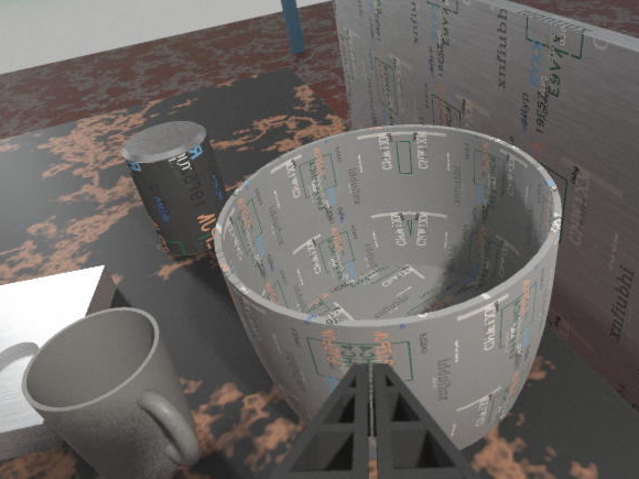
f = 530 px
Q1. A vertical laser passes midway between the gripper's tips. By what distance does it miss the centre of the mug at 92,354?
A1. 193 mm

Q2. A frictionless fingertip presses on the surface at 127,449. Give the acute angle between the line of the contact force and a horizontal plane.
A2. 4 degrees

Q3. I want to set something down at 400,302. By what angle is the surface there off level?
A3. 0 degrees

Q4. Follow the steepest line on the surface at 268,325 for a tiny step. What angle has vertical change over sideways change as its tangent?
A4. 89 degrees

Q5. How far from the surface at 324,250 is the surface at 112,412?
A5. 191 mm

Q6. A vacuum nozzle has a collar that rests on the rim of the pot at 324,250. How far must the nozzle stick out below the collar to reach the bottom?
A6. 123 mm

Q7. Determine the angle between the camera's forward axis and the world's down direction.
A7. 54 degrees

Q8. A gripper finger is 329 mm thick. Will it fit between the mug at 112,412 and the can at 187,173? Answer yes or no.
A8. no

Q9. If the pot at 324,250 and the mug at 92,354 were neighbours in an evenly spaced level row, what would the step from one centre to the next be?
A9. 179 mm

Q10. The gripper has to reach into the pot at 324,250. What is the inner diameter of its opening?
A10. 190 mm

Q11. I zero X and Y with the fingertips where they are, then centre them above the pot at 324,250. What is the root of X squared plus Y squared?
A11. 161 mm

